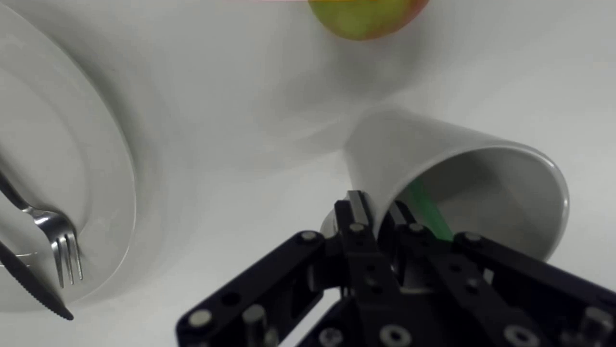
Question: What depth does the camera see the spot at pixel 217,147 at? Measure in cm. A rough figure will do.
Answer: 25 centimeters, roughly.

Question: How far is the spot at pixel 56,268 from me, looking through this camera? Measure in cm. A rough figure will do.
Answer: Somewhere near 27 centimeters.

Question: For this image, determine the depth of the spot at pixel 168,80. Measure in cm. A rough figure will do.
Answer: The camera is 23 centimeters from the spot at pixel 168,80.

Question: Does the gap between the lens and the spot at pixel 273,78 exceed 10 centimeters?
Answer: Yep.

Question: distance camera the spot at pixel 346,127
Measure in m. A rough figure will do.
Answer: It's about 0.24 meters away.

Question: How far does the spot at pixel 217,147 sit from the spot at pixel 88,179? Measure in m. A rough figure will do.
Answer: approx 0.10 meters

